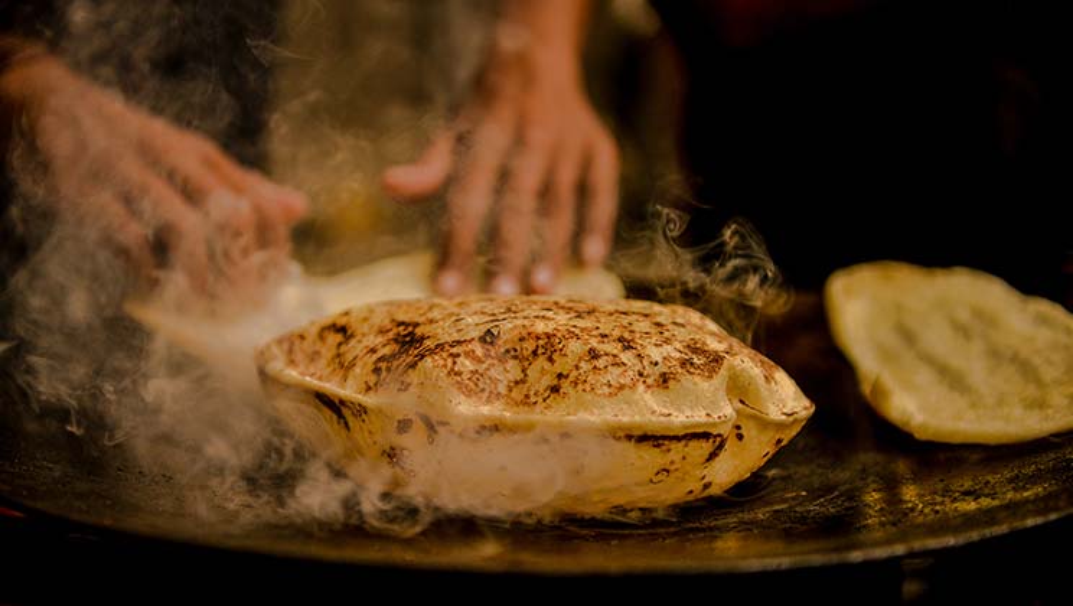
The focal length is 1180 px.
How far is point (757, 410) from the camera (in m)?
0.48
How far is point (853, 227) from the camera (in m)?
0.92
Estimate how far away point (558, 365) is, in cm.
46.9
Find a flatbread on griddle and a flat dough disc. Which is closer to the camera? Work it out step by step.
Flatbread on griddle: pixel (534, 400), depth: about 46.1 cm
Flat dough disc: pixel (320, 303), depth: about 61.5 cm
Depths: 46.1 < 61.5
Closer to the camera: flatbread on griddle
